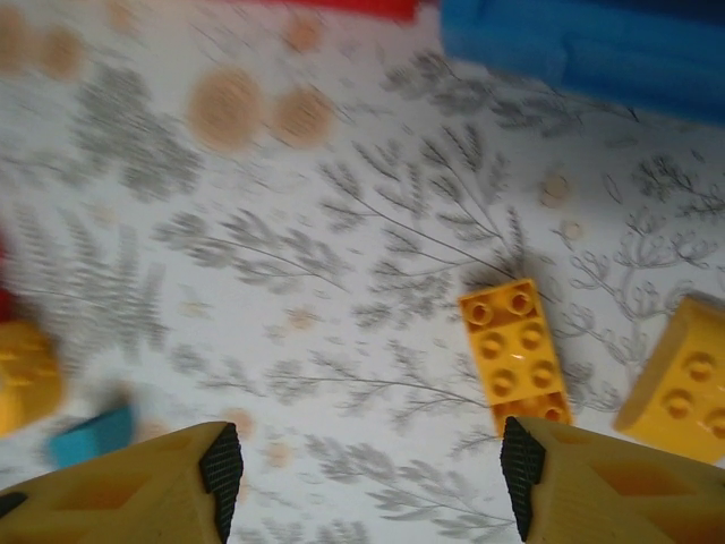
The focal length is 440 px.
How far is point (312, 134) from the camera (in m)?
0.210
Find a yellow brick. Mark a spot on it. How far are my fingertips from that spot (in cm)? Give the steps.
Where the fingertips would meet: at (371, 440), depth ≈ 9.3 cm
Yellow brick: at (513, 353), depth ≈ 18.0 cm
Ahead = object depth − fingertip depth = 18.0 − 9.3 = 8.7 cm
Right of the fingertips ≈ 5.9 cm
Down from the fingertips ≈ -0.3 cm
Straight-line distance = √(ahead² + right² + down²) = √(8.7² + 5.9² + (-0.3)²) = 10.5 cm
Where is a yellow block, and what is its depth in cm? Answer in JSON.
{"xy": [680, 380], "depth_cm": 16.6}
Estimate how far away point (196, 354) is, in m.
0.239
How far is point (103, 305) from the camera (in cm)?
25.1
